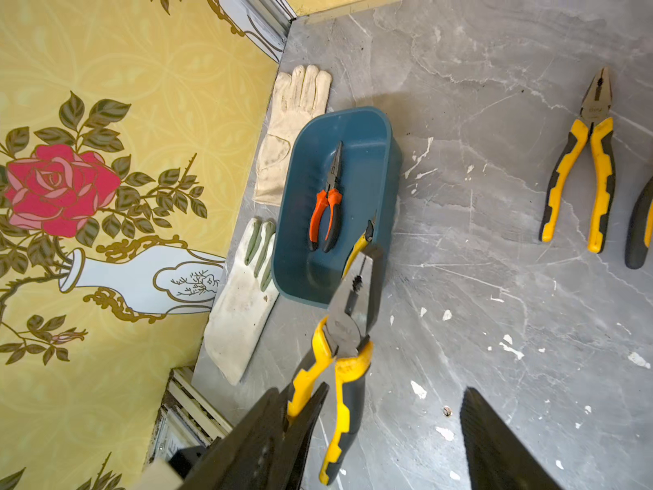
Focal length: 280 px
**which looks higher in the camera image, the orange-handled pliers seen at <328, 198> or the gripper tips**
the orange-handled pliers seen at <328, 198>

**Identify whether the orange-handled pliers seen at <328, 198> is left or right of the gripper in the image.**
left

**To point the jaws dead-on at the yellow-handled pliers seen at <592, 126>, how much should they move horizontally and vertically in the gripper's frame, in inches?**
8.8 in right and 2.6 in up

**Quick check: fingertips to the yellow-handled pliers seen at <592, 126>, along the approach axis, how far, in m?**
about 0.234 m

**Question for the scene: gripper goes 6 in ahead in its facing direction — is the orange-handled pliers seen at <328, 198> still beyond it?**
yes

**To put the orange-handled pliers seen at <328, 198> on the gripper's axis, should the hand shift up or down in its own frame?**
down

